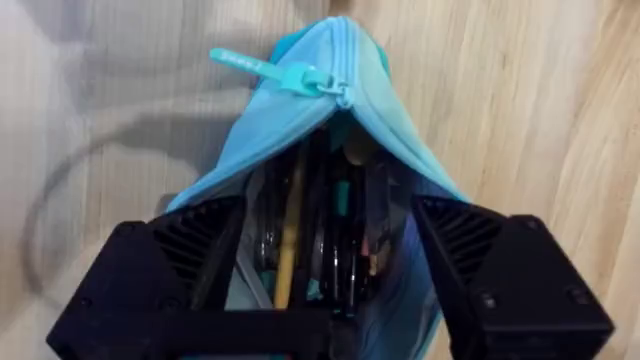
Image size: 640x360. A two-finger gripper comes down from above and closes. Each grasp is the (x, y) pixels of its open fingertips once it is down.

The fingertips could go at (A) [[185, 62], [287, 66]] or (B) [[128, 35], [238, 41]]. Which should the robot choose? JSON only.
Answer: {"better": "A", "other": "finger_hits_object"}

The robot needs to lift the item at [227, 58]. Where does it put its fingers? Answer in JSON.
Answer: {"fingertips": [[229, 88], [244, 41]]}

